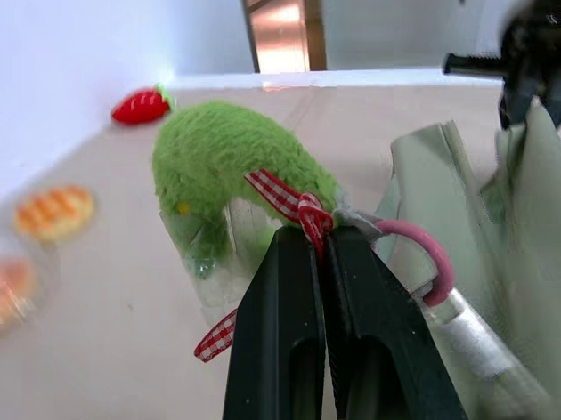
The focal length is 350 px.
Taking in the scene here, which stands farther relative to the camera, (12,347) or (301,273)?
(12,347)

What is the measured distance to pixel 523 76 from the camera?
7.70 inches

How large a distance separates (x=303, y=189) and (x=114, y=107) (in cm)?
70.8

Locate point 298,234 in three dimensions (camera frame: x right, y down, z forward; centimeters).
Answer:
(0.4, 0.6, 8.3)

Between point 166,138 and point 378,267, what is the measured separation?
0.06 meters

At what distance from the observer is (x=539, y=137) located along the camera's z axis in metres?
0.16

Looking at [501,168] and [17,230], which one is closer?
[501,168]

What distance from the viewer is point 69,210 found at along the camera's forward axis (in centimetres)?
41.5

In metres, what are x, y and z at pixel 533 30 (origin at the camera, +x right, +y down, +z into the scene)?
(0.152, -0.108, 0.207)

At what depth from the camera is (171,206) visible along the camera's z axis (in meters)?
0.10

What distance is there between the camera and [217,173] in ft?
0.29

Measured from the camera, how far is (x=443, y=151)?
0.612ft

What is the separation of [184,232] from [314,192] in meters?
0.04

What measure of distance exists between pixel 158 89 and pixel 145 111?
0.05 meters

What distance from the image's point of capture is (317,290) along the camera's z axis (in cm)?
6.6

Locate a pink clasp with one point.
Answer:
(443, 262)

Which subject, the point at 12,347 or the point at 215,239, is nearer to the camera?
the point at 215,239

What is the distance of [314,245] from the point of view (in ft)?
0.26
